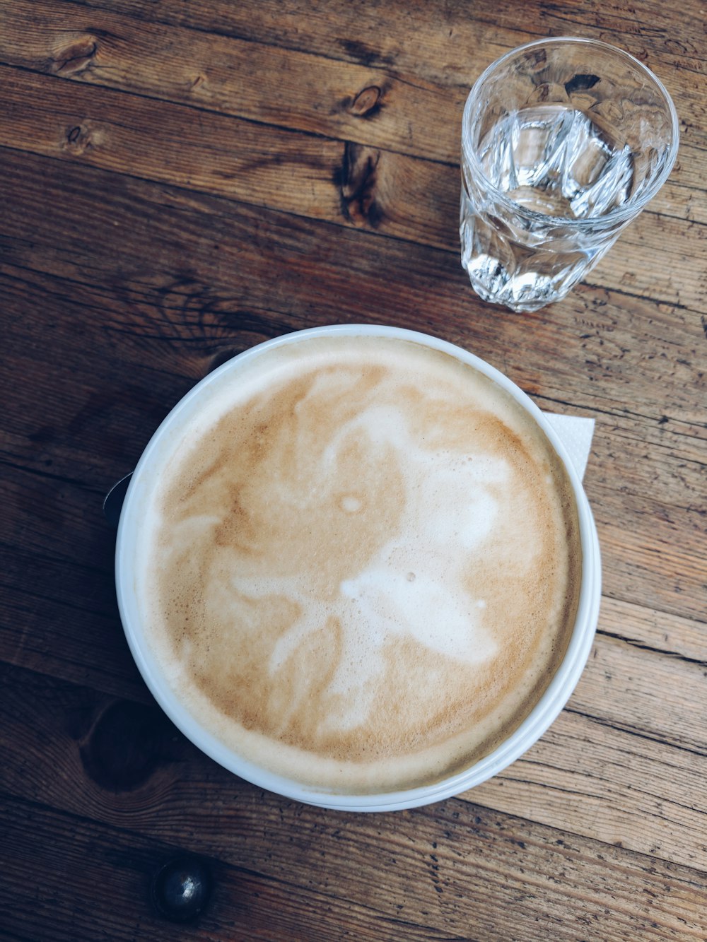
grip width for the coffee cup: 0.12 metres
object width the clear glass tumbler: 0.06 metres
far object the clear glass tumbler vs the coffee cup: The clear glass tumbler
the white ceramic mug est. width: 0.12 metres
